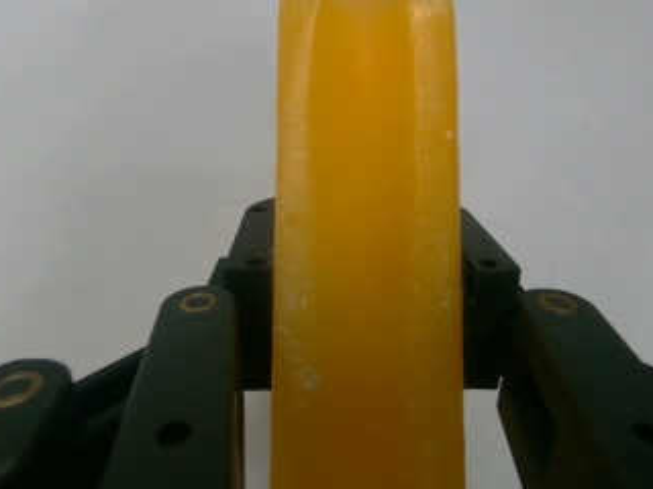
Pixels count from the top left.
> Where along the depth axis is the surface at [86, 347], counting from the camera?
16cm
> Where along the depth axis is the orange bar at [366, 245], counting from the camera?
8cm
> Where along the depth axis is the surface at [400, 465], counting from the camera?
7cm
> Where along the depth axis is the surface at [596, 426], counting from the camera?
5cm
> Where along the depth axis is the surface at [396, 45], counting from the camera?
8cm
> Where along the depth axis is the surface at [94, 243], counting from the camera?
16cm
